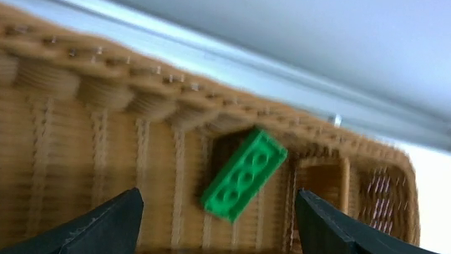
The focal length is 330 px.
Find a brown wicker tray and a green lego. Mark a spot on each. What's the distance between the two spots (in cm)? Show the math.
Brown wicker tray: pixel (75, 119), depth ≈ 17.9 cm
Green lego: pixel (259, 156), depth ≈ 22.2 cm
Offset across the image ≈ 10.6 cm
Depth offset = 22.2 - 17.9 = 4.3 cm
Distance = sqrt(offset across the image^2 + depth offset^2) = sqrt(10.6^2 + 4.3^2) = 11.4 cm
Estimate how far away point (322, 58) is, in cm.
32.5
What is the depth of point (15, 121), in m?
0.161
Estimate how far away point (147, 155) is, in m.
0.204
